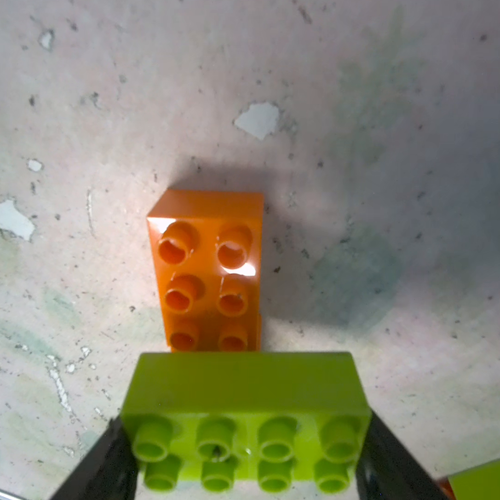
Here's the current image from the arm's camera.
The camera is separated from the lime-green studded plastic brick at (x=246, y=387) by 8 cm.
